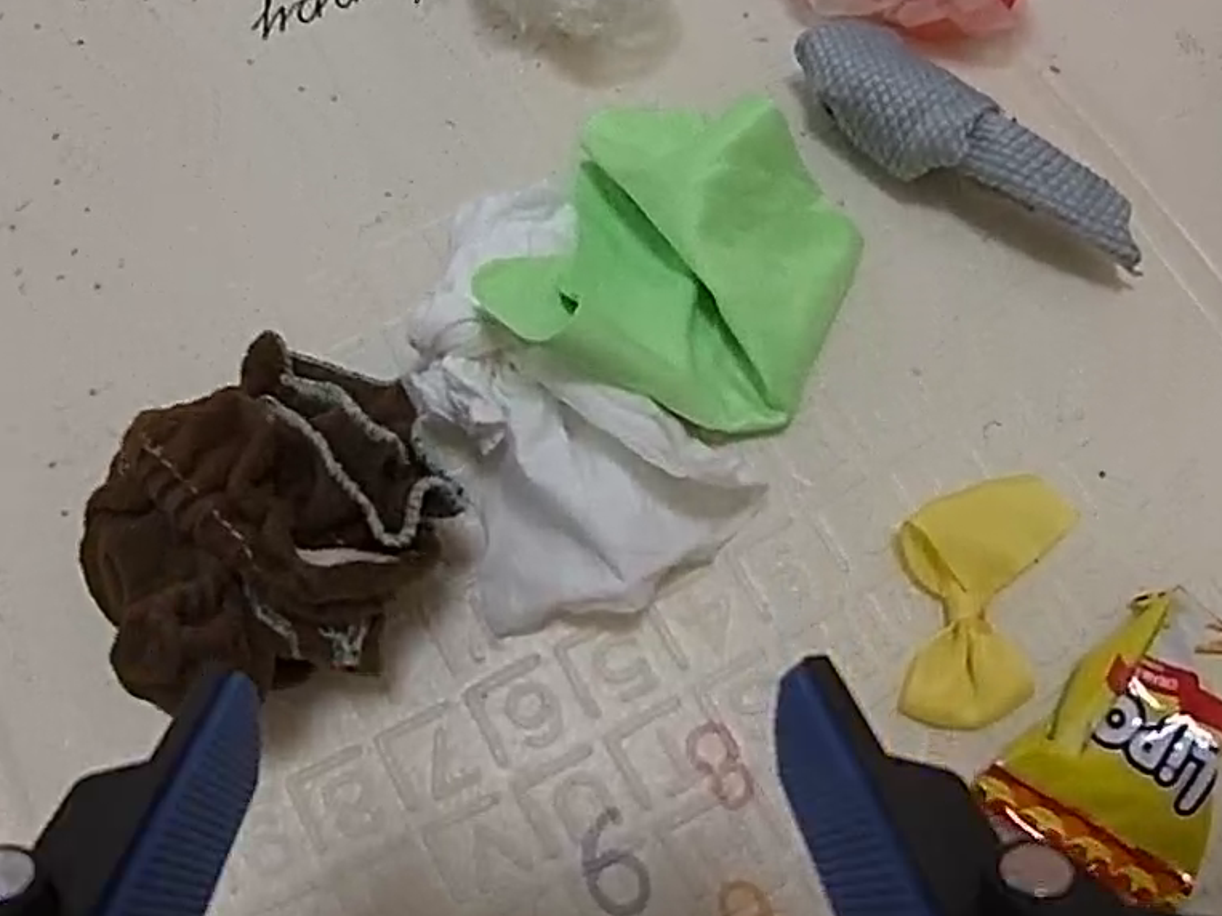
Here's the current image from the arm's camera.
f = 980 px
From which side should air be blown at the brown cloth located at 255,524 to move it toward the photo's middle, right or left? Left
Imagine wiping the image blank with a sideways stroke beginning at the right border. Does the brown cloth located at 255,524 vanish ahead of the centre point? No
